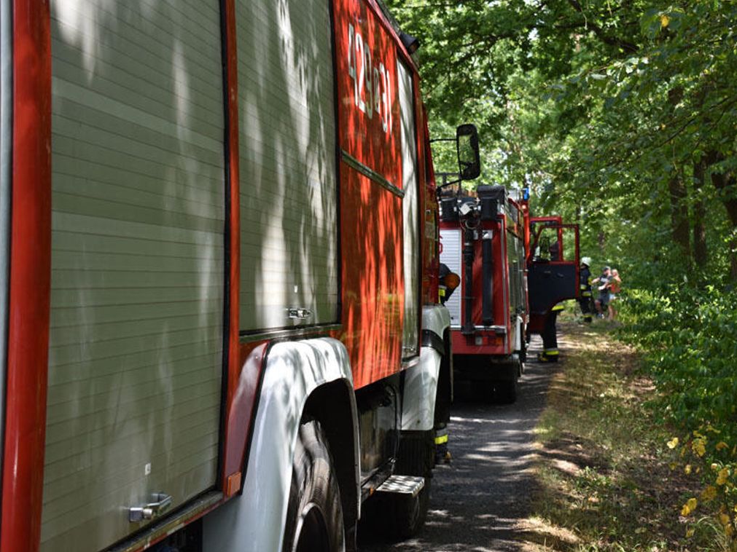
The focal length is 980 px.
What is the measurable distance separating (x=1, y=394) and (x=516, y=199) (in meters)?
14.4

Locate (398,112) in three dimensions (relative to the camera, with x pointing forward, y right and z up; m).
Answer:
(5.65, 0.17, 0.95)

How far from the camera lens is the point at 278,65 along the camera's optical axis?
11.1 ft

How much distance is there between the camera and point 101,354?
207 centimetres

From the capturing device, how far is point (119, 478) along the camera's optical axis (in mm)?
2176

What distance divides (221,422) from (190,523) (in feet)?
0.95

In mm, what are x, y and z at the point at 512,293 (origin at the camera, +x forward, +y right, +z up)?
(13360, 1963, -234)

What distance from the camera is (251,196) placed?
121 inches

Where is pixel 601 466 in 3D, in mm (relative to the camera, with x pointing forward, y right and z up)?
(8798, 2099, -1715)

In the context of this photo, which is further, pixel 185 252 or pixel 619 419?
pixel 619 419

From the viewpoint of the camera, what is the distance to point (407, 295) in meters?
5.71

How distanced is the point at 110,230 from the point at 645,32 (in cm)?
378

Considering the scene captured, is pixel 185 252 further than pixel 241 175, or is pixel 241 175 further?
pixel 241 175

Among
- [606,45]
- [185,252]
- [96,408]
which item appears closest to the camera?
[96,408]

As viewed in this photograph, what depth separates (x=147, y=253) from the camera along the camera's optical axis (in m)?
2.31

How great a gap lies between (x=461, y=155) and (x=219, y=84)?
421cm

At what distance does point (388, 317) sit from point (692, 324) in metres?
6.78

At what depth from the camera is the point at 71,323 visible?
1945 mm

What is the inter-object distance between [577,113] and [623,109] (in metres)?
4.06

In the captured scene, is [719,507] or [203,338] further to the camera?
[719,507]

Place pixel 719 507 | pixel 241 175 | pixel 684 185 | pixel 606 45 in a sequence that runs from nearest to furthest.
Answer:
pixel 241 175, pixel 719 507, pixel 684 185, pixel 606 45

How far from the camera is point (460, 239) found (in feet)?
41.9

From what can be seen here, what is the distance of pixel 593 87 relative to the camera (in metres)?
5.45
